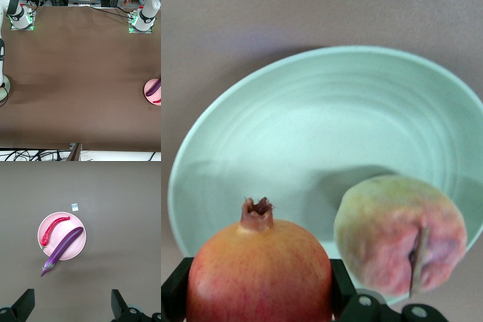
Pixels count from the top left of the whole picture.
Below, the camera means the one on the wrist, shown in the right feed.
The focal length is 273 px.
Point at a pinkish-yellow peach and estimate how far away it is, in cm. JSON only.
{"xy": [400, 235], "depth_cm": 15.1}
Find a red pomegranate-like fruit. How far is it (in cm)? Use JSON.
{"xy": [258, 281], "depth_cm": 11.0}
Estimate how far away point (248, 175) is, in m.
0.20
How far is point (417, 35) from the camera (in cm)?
16.3
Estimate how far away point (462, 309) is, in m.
0.28
